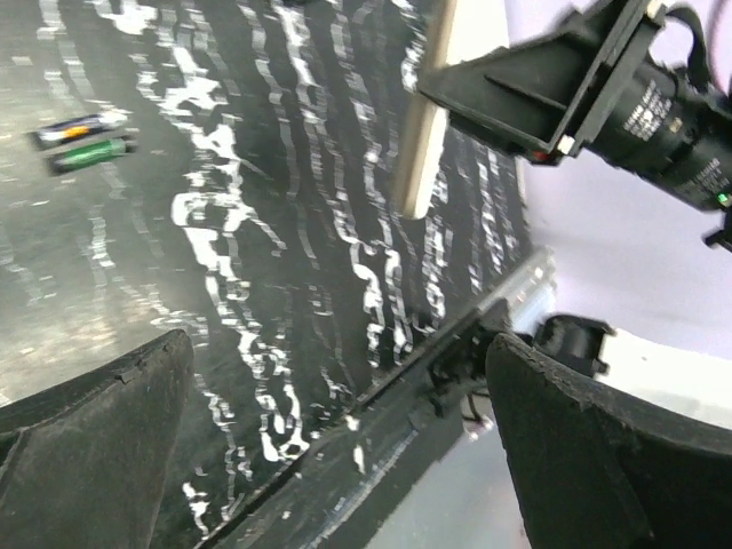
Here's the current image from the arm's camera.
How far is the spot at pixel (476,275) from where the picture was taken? That's 0.620 m.
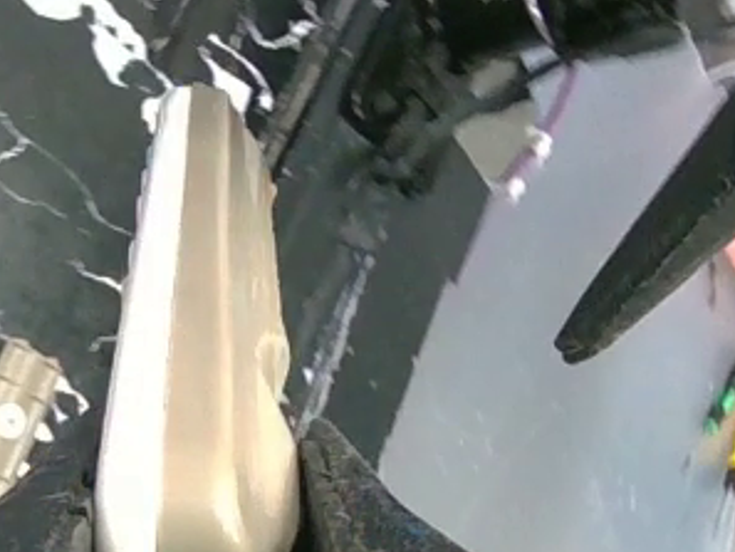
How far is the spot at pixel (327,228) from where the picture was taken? That's 0.477 m.
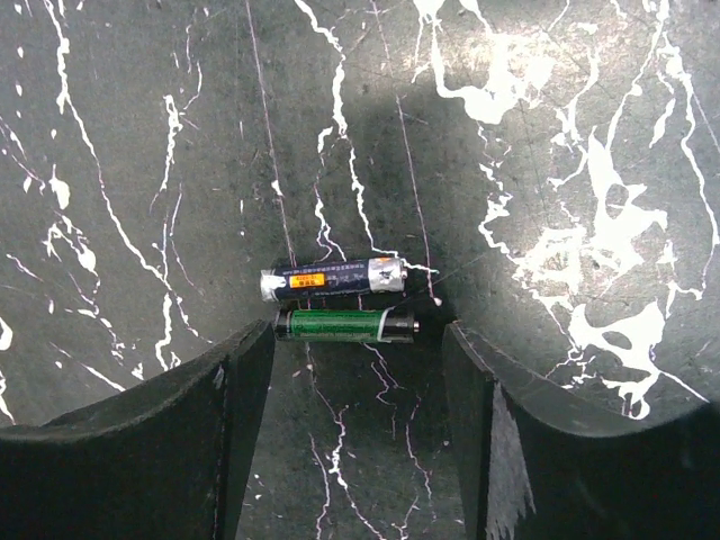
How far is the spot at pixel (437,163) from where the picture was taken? That's 0.137 m.
